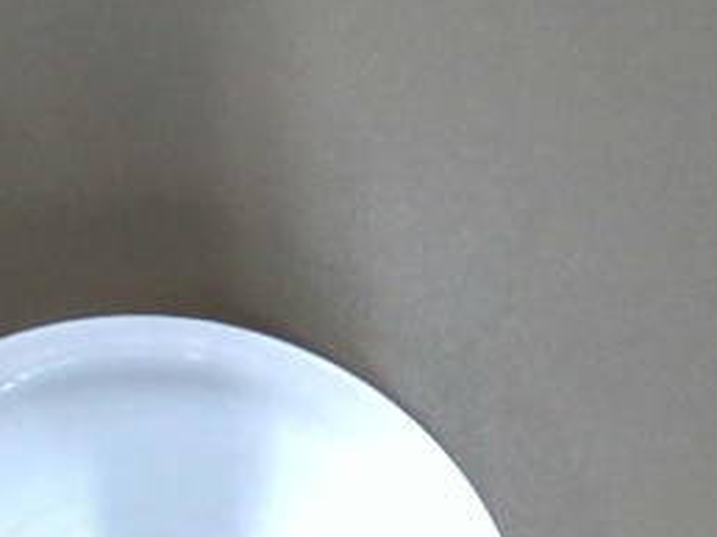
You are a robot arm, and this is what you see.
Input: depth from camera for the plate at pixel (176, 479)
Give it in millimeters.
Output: 252 mm
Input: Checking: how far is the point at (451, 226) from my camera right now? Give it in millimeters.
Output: 263 mm
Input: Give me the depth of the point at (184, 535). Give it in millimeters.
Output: 253 mm
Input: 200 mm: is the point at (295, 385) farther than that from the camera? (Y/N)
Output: Y
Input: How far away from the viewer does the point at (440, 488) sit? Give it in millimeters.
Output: 251 mm
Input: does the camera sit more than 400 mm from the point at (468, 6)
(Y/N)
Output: N
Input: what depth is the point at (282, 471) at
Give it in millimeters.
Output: 254 mm
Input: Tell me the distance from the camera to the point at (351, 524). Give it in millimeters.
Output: 255 mm
